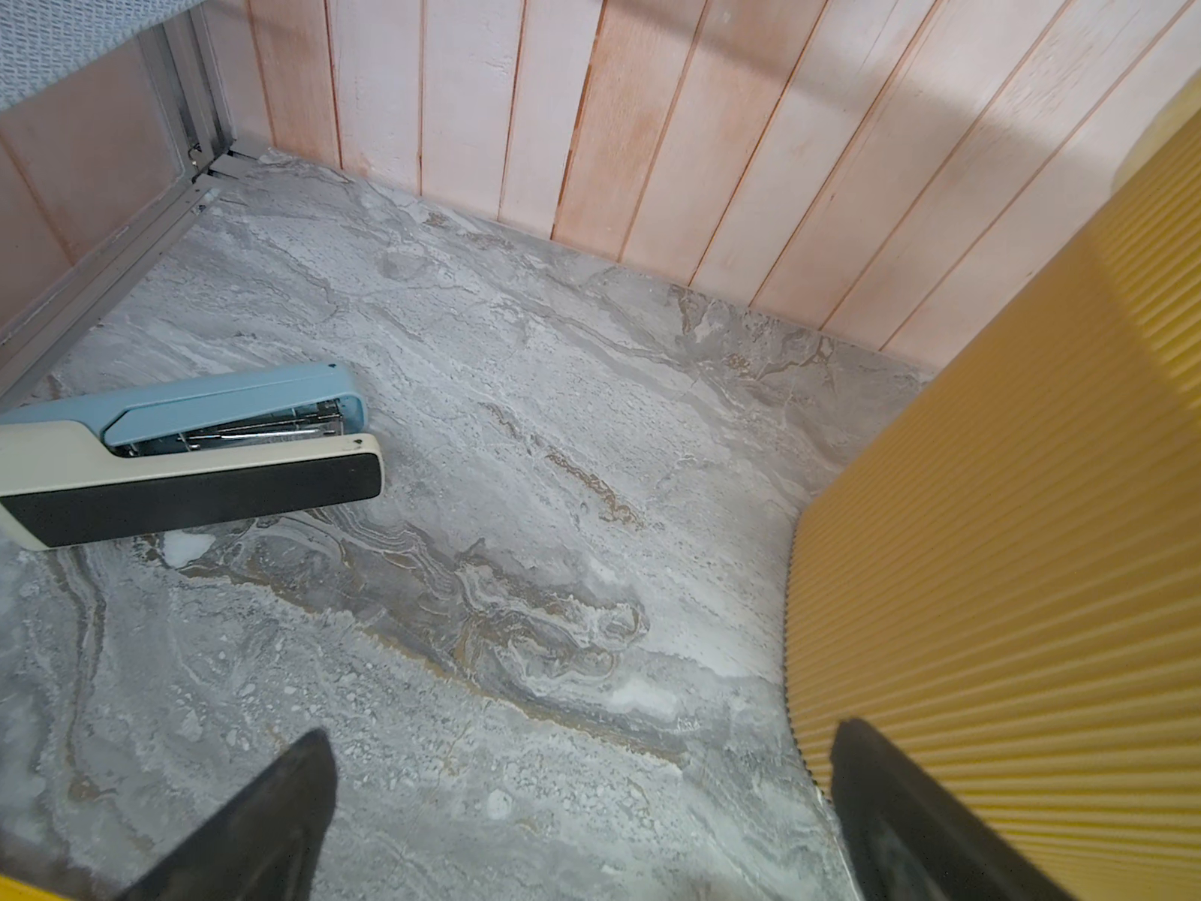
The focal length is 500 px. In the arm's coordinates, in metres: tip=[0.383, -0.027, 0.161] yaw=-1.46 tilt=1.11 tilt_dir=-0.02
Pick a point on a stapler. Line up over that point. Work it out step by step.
Stapler: pixel (200, 452)
Spot straight below the gripper: (489, 816)
Gap right in the image ≈ -0.141 m
Gap up in the image ≈ 0.120 m
Image right, in the arm's axes = (cos(yaw), sin(yaw)) = (cos(-1.46), sin(-1.46)) = (0.111, -0.994)
Image up, in the arm's axes = (-sin(yaw), cos(yaw)) = (0.994, 0.111)
Move = gap right × image right + gap up × image up = -0.141 × (0.111, -0.994) + 0.120 × (0.994, 0.111) = (0.104, 0.153) m
Target = tip + move = (0.383, -0.027) + (0.104, 0.153) = (0.487, 0.126) m
Distance to move = √(0.104² + 0.153²) = 0.185 m
Lined up already (within 0.02 m)? 0.185 ≥ 0.02, so no
